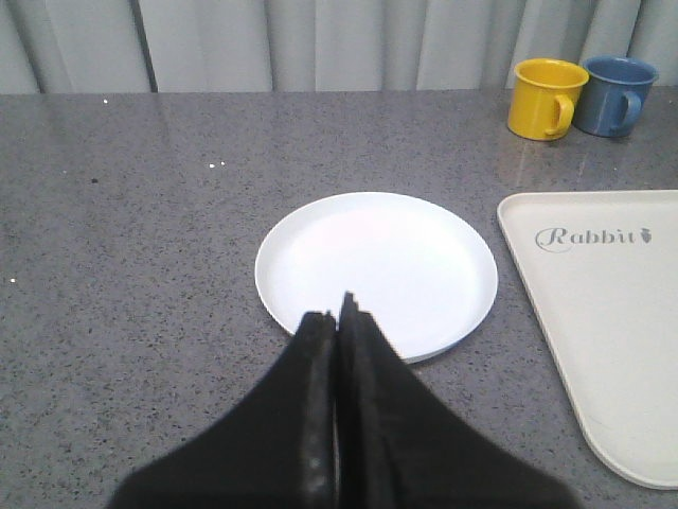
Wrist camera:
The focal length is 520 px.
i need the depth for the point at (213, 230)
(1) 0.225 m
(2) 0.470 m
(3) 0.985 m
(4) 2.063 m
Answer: 2
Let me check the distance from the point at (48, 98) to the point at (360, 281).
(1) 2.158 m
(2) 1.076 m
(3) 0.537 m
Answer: 3
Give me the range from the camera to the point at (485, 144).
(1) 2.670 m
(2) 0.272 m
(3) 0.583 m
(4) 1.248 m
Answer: 3
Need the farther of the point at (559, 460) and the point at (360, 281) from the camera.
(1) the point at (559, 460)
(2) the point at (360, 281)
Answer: 2
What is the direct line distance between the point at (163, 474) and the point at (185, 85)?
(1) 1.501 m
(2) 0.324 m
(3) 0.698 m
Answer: 3
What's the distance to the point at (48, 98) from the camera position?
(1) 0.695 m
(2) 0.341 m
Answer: 1
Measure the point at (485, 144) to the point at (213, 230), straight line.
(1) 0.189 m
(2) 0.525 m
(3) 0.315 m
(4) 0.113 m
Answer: 3
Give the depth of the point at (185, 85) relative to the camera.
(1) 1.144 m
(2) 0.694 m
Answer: 2
